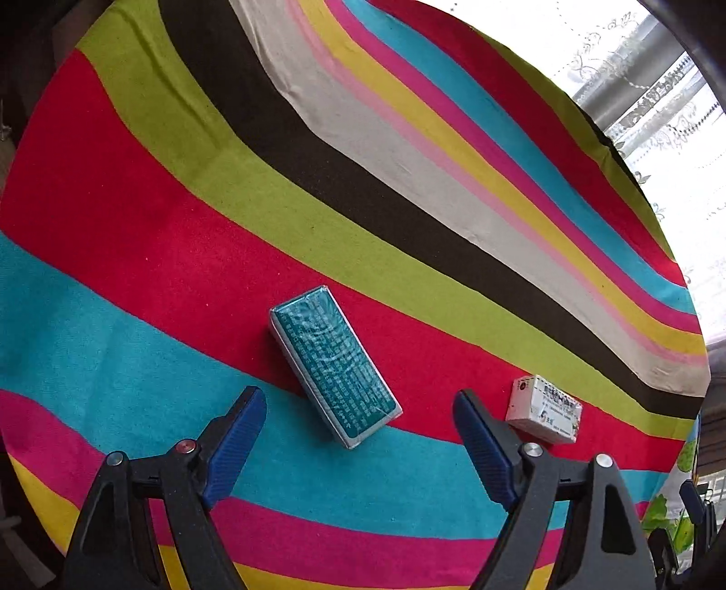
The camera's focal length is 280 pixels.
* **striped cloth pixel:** (x=136, y=254)
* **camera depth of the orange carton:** not in frame
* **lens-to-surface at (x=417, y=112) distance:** 210 millimeters
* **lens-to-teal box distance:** 119 millimeters
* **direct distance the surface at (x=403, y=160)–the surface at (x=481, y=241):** 93 millimeters
